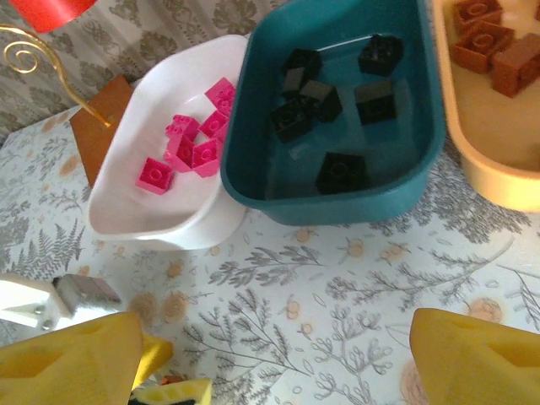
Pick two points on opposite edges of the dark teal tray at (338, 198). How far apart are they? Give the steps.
Actual span ≈ 16.7 cm
Edges: (232, 112), (442, 112)
Span in pixels = 442 − 232 = 210 px
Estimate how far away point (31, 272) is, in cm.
43.1
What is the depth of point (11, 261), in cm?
46.5
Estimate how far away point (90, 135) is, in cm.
50.3
